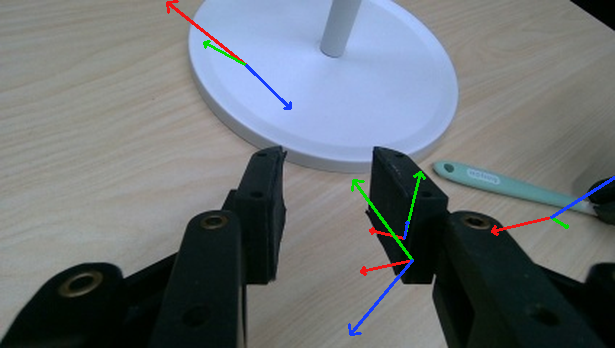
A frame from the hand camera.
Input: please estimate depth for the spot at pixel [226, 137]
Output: 197mm from the camera.
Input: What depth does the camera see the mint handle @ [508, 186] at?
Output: Close to 213mm.
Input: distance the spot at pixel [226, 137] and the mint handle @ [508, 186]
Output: roughly 190mm
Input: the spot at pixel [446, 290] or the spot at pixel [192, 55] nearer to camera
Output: The spot at pixel [446, 290] is closest.
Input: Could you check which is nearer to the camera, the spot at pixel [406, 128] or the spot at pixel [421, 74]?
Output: The spot at pixel [406, 128].
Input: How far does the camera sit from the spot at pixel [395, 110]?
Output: Around 224mm.
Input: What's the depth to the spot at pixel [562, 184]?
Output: 235mm.
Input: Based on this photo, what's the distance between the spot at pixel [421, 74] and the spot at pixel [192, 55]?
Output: Approximately 173mm.
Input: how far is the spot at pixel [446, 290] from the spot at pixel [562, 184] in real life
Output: 226mm or so.
